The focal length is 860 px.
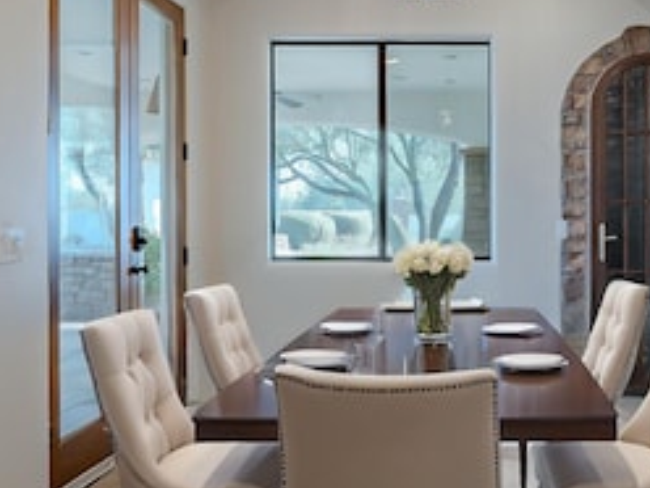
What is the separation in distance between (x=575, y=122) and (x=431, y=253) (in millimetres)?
3041

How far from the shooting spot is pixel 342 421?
5.52ft

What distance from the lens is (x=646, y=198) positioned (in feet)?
18.2

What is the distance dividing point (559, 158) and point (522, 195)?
13.7 inches

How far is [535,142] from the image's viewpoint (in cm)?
564

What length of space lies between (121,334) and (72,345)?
1.61 meters

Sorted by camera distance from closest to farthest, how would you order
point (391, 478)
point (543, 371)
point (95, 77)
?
point (391, 478) → point (543, 371) → point (95, 77)

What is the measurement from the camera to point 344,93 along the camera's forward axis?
6.07m

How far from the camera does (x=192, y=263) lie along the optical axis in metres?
5.74

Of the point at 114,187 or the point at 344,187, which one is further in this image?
the point at 344,187

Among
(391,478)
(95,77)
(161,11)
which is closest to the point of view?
(391,478)

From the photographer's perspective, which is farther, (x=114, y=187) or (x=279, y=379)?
(x=114, y=187)

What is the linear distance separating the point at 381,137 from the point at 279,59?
89 cm

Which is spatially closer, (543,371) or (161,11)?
(543,371)

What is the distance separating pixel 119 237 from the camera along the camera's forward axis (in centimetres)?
464

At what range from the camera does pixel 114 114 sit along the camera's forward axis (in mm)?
4590

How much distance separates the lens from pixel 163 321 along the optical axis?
17.9 ft

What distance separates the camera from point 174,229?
18.1 ft

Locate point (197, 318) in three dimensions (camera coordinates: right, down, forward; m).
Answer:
(-0.44, 0.27, 3.25)

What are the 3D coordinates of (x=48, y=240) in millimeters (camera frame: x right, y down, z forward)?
(-1127, -19, 3879)

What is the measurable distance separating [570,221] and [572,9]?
4.68 feet

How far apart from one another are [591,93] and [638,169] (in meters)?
0.61

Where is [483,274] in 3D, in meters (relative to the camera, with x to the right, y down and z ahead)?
(1.09, 0.20, 5.76)
